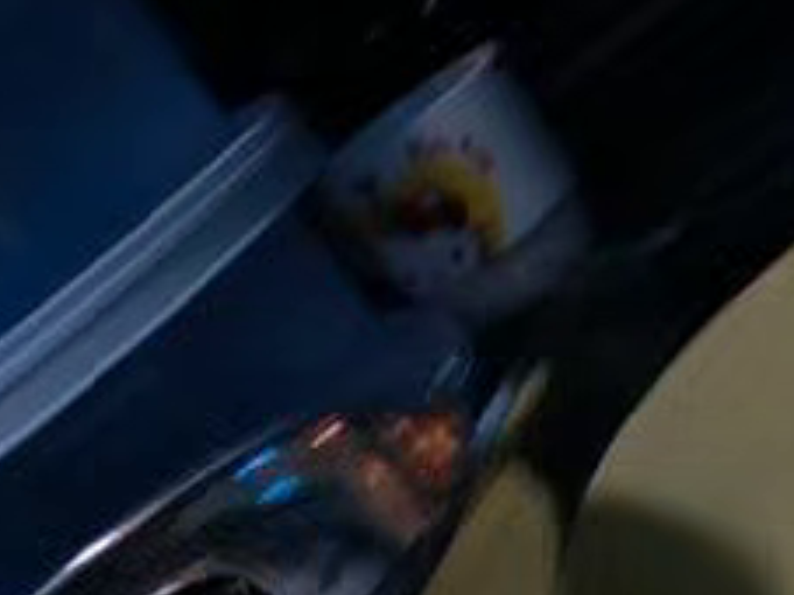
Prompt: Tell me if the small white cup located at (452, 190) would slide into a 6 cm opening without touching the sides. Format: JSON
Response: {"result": false}

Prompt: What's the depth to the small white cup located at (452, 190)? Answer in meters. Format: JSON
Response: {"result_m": 0.523}

